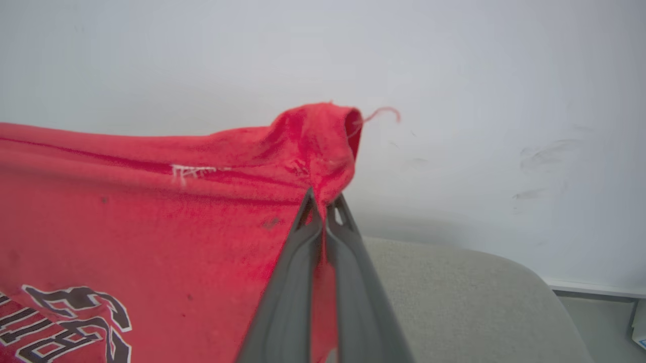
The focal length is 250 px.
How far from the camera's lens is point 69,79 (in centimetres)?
37.7

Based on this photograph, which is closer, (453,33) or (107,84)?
(453,33)

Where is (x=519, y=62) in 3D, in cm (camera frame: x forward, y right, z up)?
(30.4, 25.0, 14.8)

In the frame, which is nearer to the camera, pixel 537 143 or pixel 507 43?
pixel 507 43

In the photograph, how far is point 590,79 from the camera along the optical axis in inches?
12.01

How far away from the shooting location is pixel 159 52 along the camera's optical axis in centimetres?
34.0

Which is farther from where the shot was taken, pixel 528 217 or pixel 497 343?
pixel 528 217

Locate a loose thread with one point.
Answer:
(369,118)

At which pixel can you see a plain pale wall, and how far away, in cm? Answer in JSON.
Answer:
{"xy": [504, 75], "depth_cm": 31.6}

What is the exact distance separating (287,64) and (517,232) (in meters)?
0.56

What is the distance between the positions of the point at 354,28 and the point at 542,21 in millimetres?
220

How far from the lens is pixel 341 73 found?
1.104 ft

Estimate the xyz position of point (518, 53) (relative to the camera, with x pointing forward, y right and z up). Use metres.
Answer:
(0.298, 0.244, 0.157)

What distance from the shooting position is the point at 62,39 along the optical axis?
337 mm

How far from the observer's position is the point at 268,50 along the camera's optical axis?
32.6 cm

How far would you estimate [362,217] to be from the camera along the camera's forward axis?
1.709 feet

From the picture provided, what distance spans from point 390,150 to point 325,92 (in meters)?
0.14

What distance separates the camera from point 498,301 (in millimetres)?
333

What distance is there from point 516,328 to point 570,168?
28.1 centimetres
